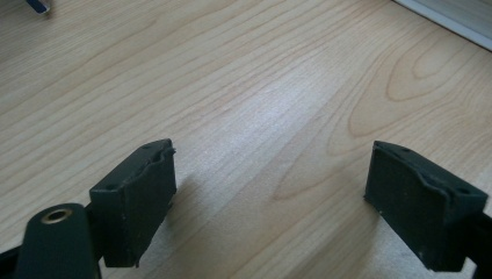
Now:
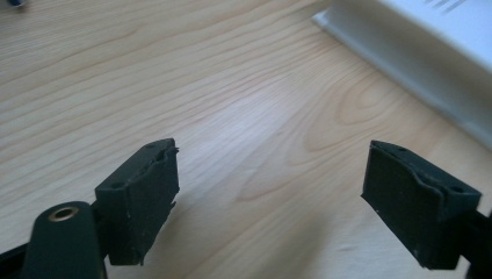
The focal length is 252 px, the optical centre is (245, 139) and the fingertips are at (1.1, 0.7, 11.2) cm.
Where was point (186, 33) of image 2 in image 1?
[207, 15]
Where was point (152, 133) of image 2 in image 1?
[179, 129]
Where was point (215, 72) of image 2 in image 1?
[241, 55]
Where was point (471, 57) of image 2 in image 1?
out of view
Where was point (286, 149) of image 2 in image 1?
[326, 136]
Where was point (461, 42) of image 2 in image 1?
out of view
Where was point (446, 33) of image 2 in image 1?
out of view
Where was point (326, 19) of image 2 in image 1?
out of view
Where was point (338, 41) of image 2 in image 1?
out of view
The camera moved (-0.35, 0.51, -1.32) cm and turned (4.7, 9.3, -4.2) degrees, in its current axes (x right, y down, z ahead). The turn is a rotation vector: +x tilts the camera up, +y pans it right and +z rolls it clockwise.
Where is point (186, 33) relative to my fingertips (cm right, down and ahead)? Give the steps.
In image 1: (207, 15)
Lens distortion: small
With the camera's turn undone = (207, 15) rotated by (-4.7, -9.3, 4.2) degrees = (175, 32)
Parallax in x = 175 - 186 = -11 px
Pixels from centre = 175 - 245 = -70 px
Depth = (focal length * move right - pixels from centre * move ahead) / parallax = (252 * (-0.35) - (-70) * (-1.32)) / (-11) = (-88.2 - 92.4) / (-11) = -180.6 / (-11) = 16.4 cm
Right of the camera = (x - centre x) * depth / focal length = (186 - 245) * 16.4 / 252 = -3.8 cm
Down from the camera = (y - centre y) * depth / focal length = (33 - 139) * 16.4 / 252 = -6.9 cm
Offset = (right, down, depth) - fingertips = (-3.8, -6.9, 16.4) - (1.1, 0.7, 11.2) = (-4.9, -7.6, 5.2) cm
Between the fingers? no
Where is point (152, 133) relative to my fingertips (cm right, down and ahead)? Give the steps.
In image 1: (179, 129)
Lens distortion: small
With the camera's turn undone = (179, 129) rotated by (-4.7, -9.3, 4.2) degrees = (133, 143)
Parallax in x = 133 - 152 = -19 px
Pixels from centre = 133 - 245 = -112 px
Depth = (focal length * move right - pixels from centre * move ahead) / parallax = (252 * (-0.35) - (-112) * (-1.32)) / (-19) = (-88.2 - 147.84) / (-19) = -236.04 / (-19) = 12.4 cm
Right of the camera = (x - centre x) * depth / focal length = (152 - 245) * 12.4 / 252 = -4.6 cm
Down from the camera = (y - centre y) * depth / focal length = (133 - 139) * 12.4 / 252 = -0.3 cm
Offset = (right, down, depth) - fingertips = (-4.6, -0.3, 12.4) - (1.1, 0.7, 11.2) = (-5.7, -1.0, 1.2) cm
Between the fingers? no
